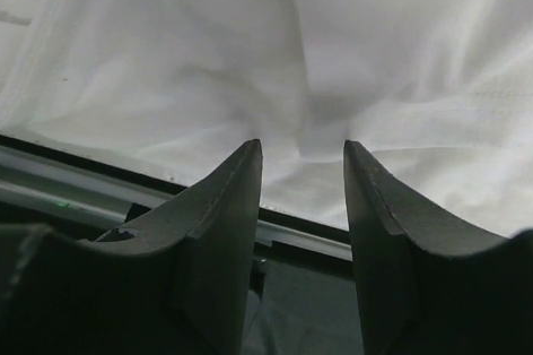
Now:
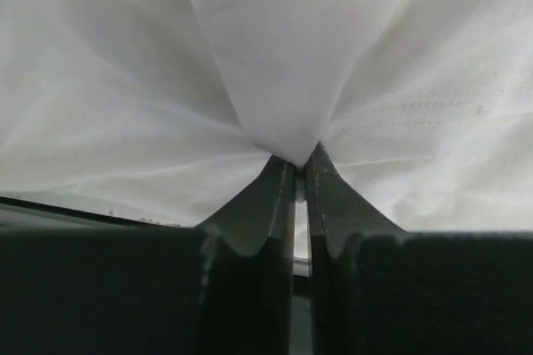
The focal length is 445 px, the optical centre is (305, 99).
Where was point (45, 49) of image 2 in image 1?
[142, 13]
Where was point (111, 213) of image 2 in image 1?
[172, 179]
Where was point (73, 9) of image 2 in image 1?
out of view
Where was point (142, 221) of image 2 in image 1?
hidden
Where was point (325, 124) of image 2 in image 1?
[394, 106]
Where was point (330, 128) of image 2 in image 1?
[397, 109]
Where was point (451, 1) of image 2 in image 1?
out of view
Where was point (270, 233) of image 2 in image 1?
on the gripper
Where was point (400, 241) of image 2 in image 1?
on the gripper
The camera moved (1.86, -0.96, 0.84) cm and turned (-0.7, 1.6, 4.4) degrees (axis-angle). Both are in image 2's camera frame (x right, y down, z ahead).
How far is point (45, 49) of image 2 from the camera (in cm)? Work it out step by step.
Match in image 1: (142, 13)
Lens distortion: small
Without the rotation = (142, 13) rotated by (0.7, -1.6, -4.4) degrees = (121, 20)
Disparity in x = 121 − 45 = 76 px
Pixels from centre = 121 − 305 = -184 px
Depth = (focal length × move right − pixels from centre × move ahead) ÷ disparity = (445 × 1.86 − (-184) × 0.84) ÷ 76 = (827.7 − (-154.56)) ÷ 76 = 982.26 ÷ 76 = 12.9 cm
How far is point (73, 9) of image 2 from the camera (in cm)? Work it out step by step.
Match in image 1: out of view, so can't triangulate
Depth ≈ 12.0 cm
